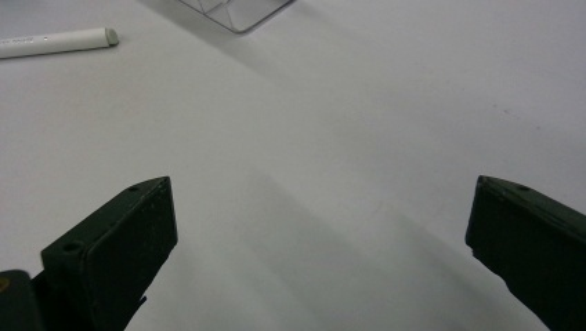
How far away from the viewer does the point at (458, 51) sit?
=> 6.7 inches.
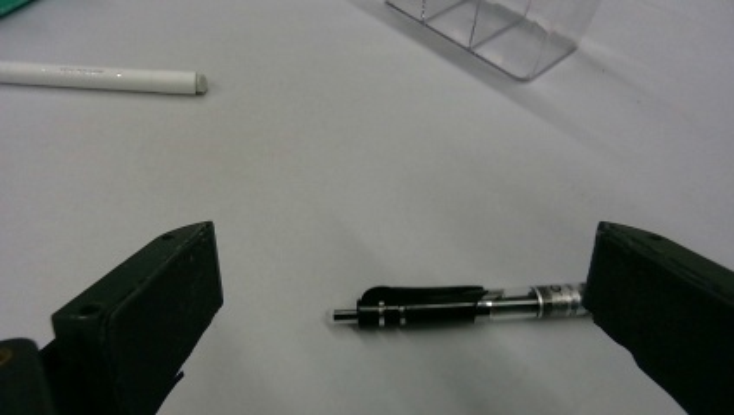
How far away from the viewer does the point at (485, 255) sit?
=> 6.2 inches.
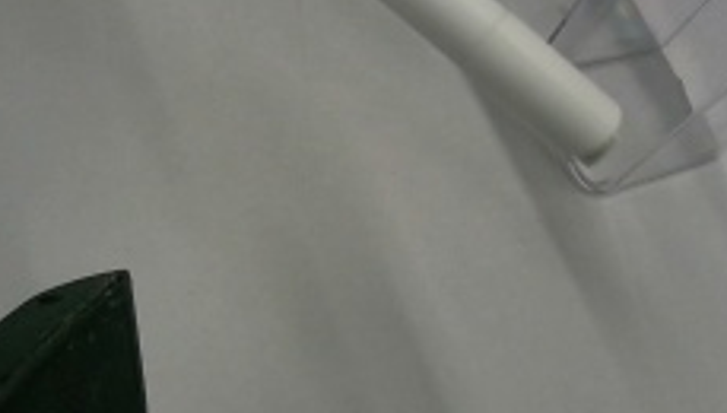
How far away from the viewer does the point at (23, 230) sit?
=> 6.1 inches.
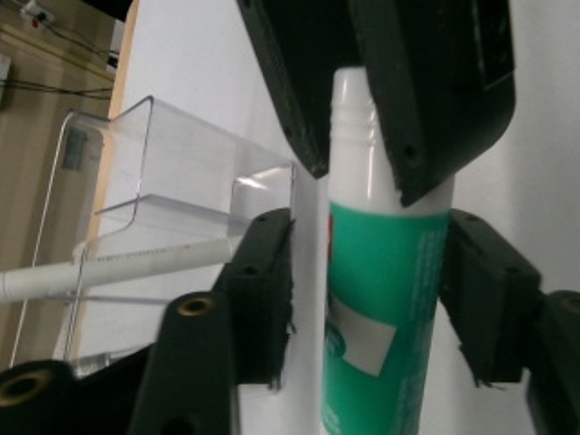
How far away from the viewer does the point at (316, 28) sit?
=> 3.4 inches.
